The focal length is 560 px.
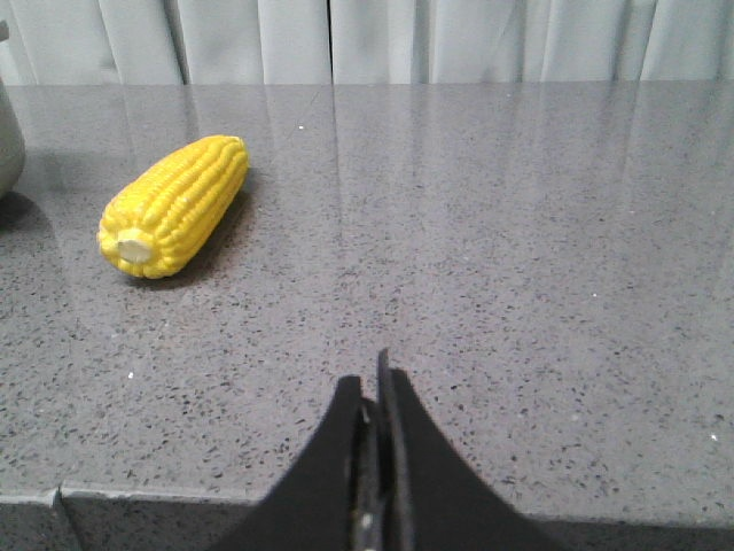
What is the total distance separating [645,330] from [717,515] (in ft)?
0.32

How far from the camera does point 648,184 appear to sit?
1.358 ft

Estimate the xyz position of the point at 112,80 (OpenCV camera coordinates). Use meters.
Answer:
(-0.336, -0.243, 0.763)

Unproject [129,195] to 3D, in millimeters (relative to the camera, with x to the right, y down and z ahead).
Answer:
(-122, -35, 295)

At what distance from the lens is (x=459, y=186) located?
1.366ft

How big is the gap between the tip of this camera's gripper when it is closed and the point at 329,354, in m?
0.14

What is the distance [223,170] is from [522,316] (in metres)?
0.20

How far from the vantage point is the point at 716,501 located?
184 mm

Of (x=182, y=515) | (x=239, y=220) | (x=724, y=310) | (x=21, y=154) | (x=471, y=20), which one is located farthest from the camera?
(x=471, y=20)

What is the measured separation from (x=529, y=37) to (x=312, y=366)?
1.984ft

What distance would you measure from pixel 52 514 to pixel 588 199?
1.154 feet

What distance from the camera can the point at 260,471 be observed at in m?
0.20

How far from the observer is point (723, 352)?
9.74 inches

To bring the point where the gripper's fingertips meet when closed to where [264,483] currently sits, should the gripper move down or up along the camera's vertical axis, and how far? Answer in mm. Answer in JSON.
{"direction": "down", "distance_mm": 43}

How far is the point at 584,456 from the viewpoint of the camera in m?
0.20

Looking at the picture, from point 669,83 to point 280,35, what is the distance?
48.3 cm

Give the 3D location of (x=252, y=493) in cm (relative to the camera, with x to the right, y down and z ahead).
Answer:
(-3.7, 7.7, 19.0)

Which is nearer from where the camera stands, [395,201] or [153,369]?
[153,369]

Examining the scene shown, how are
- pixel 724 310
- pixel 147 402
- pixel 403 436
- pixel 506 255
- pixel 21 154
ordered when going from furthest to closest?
pixel 21 154 → pixel 506 255 → pixel 724 310 → pixel 147 402 → pixel 403 436

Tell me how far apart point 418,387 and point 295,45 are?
1.971 ft

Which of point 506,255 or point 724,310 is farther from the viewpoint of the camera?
point 506,255

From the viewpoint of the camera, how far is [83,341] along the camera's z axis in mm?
264

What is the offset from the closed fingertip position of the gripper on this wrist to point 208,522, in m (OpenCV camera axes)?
(-0.056, 0.056, 0.076)

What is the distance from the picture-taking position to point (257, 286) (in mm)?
301

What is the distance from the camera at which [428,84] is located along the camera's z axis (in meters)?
0.73

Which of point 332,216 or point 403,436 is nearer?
point 403,436

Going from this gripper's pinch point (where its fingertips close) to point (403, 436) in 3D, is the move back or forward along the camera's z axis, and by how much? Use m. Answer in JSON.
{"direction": "back", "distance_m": 0.030}
